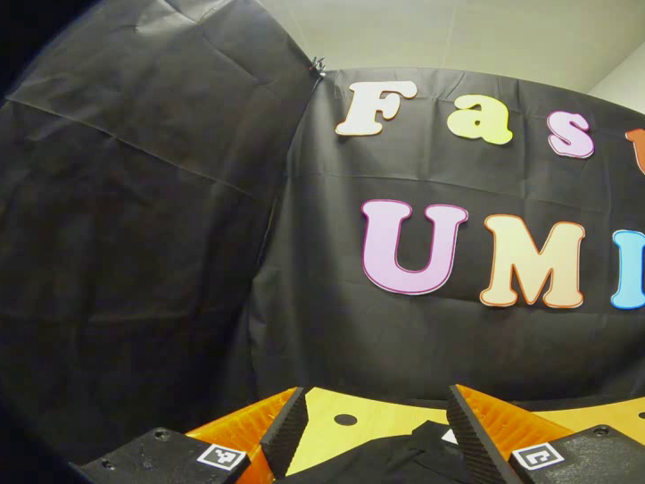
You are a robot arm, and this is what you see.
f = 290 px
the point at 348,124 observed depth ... 990 mm
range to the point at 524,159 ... 690 mm
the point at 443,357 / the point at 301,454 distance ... 482 mm
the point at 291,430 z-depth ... 103 mm
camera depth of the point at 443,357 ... 654 mm
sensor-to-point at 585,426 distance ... 277 mm
